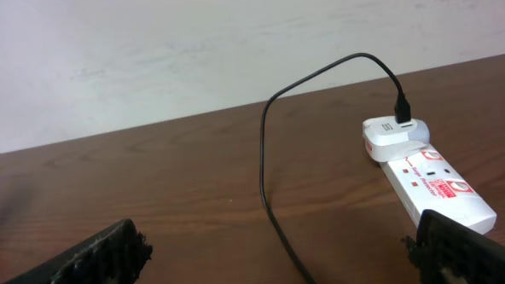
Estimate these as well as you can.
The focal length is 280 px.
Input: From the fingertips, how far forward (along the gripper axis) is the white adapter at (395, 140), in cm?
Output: Roughly 21.6 centimeters.
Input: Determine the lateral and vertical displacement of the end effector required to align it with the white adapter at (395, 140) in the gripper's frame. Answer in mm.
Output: It's 142 millimeters to the right and 61 millimeters down.
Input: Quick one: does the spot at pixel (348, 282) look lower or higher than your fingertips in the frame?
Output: In the frame, the spot at pixel (348, 282) appears lower than the fingertips.
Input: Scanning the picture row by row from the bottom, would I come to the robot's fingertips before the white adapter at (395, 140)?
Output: Yes.
